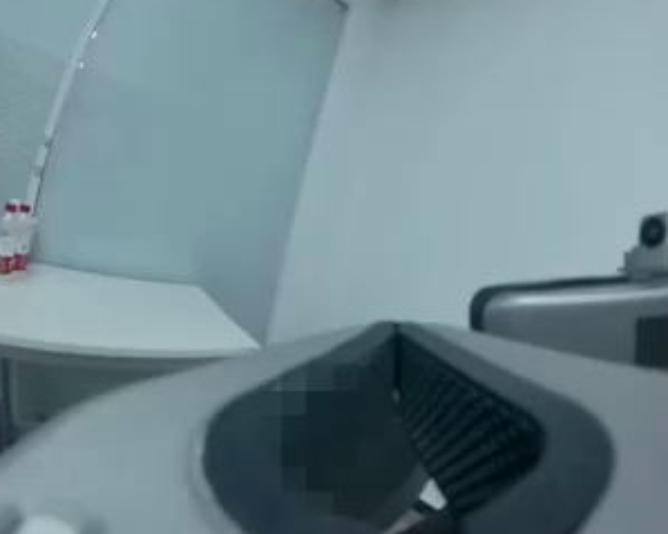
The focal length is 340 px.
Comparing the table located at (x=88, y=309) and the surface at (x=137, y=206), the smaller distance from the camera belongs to the table located at (x=88, y=309).
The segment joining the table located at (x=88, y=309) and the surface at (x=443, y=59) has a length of 5.4 ft.
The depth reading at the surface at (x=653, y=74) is 2.2 ft.
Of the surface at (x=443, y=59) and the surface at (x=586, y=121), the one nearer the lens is the surface at (x=586, y=121).
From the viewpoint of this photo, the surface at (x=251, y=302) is 5.3 ft away.
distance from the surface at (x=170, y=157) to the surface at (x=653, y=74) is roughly 5.7 ft
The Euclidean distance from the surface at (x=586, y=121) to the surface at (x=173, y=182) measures 5.0 ft.
